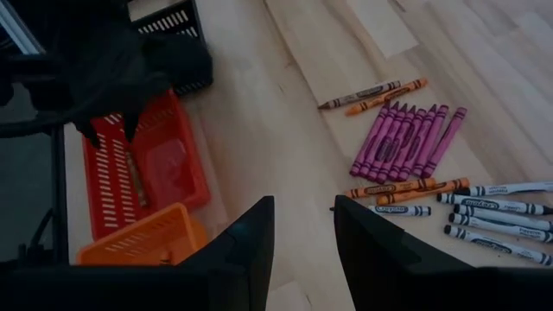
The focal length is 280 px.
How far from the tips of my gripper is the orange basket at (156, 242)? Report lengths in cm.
23.4 centimeters
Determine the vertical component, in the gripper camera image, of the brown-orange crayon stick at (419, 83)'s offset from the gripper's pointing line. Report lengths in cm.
2.4 centimeters up
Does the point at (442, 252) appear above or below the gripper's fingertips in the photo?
below
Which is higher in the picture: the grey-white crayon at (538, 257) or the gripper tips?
the gripper tips
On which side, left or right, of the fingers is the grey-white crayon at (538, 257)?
right
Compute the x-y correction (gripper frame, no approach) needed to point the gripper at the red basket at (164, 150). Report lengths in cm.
14.9 centimeters left, 5.8 centimeters down
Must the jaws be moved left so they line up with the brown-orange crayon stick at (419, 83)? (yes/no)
no
